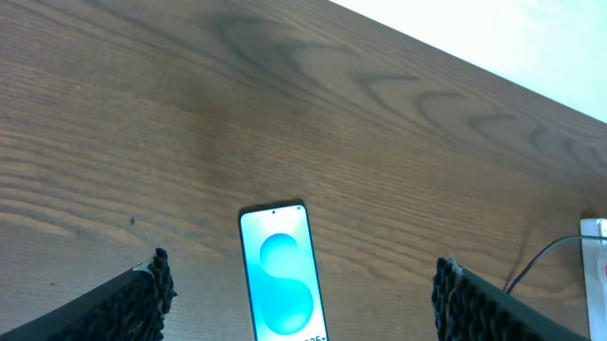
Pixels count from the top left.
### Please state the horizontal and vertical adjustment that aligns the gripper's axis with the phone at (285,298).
left 2.0 centimeters and down 18.3 centimeters

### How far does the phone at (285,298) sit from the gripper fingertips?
23.9 centimeters

